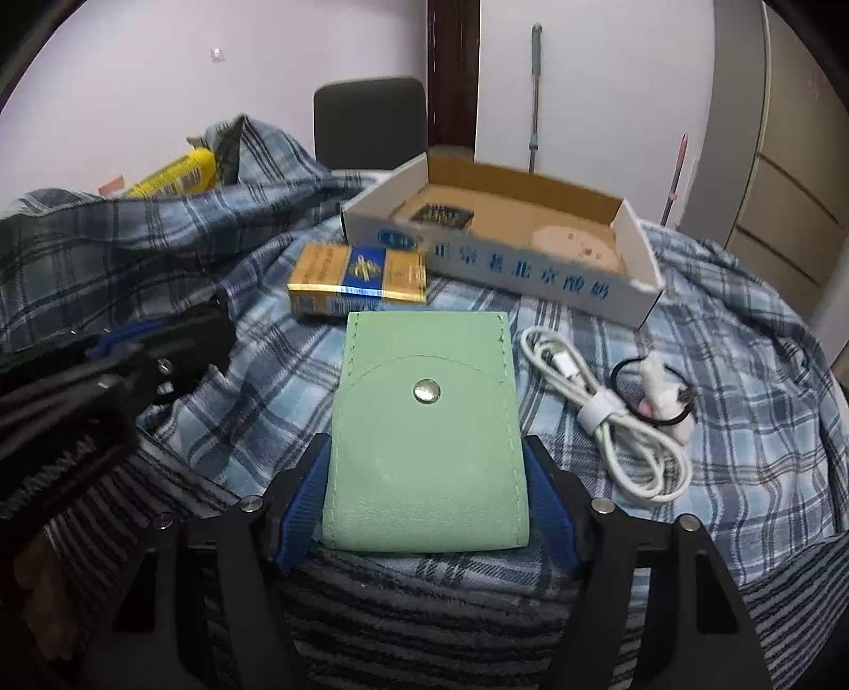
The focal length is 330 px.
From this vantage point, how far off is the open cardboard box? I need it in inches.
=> 8.1 inches.
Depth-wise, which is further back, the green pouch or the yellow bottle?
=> The yellow bottle.
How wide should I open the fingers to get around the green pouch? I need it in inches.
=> 2.7 inches.
